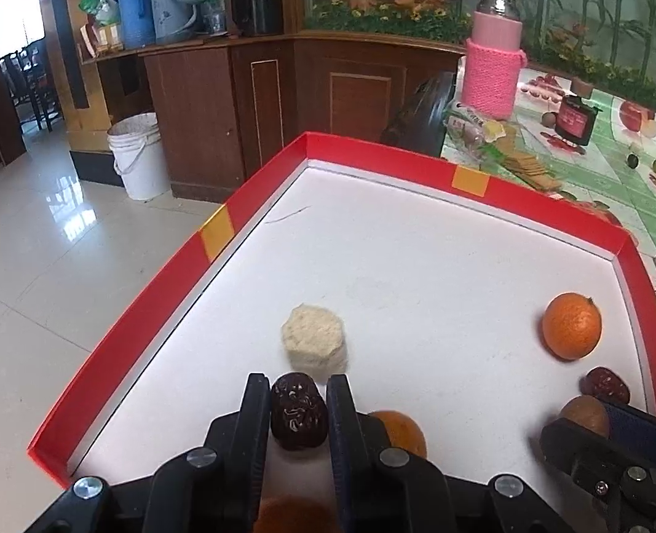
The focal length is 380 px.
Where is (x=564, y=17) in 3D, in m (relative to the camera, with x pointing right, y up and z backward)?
(0.849, 0.882, -0.925)

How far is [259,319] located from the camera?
0.171 meters

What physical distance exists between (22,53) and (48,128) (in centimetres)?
100.8

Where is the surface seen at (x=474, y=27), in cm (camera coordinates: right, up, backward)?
(19.6, 31.1, -39.7)

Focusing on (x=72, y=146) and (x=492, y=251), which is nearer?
(x=492, y=251)

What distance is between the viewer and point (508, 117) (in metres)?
0.461

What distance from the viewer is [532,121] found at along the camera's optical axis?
47.7 cm

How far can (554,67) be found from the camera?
40.63 inches

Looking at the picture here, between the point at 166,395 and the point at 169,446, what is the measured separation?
2.3 centimetres

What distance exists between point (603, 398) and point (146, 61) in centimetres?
165.4

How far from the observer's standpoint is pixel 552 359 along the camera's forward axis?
0.536 ft

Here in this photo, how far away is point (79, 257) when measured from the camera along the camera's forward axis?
53.69 inches

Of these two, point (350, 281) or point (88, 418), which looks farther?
point (350, 281)

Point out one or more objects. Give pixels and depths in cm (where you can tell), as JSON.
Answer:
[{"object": "pale rough cake", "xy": [314, 339], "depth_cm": 13.5}, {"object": "dark wrinkled date", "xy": [299, 412], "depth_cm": 11.0}, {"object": "white bucket", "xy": [139, 153], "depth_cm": 153.9}, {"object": "round brown fruit", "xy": [584, 415], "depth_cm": 11.4}, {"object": "orange", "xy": [403, 431]}]

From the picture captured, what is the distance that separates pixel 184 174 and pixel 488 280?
1620 millimetres

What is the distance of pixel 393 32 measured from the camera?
1.144 metres

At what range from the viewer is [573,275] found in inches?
8.38

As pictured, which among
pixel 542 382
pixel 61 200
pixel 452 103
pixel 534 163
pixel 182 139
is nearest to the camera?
pixel 542 382
